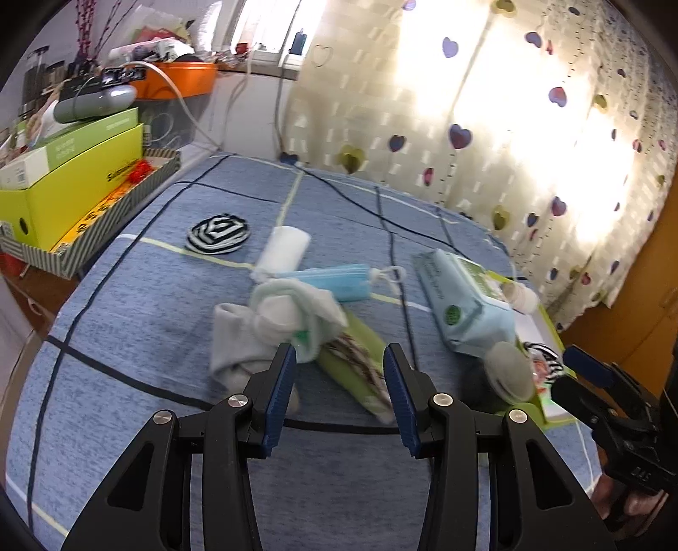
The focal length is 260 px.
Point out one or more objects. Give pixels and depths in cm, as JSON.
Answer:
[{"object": "blue checked bedspread", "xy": [127, 296], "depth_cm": 18.6}]

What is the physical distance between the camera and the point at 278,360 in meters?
0.103

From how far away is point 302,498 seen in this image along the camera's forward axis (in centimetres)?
13.2

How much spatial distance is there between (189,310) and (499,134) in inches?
27.11

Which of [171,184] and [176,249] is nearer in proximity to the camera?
[176,249]

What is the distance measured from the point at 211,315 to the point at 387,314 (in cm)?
18.7

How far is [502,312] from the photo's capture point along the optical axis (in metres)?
0.262

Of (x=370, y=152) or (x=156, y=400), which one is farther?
(x=370, y=152)

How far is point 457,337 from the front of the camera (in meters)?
0.264

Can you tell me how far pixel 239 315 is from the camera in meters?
0.171

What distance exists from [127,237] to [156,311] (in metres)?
0.127

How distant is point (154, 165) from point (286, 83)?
0.343 metres

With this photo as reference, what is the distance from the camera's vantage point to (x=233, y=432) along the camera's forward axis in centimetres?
6.1

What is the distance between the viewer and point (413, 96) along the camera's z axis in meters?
0.432

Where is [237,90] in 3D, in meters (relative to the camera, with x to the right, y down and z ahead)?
(-0.238, -0.464, 0.464)

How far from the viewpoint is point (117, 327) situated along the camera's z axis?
16.2 cm

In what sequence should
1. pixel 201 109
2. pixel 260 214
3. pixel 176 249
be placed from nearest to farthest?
pixel 176 249 < pixel 260 214 < pixel 201 109

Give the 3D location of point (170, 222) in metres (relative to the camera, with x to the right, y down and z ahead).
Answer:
(-0.209, -0.078, 0.273)
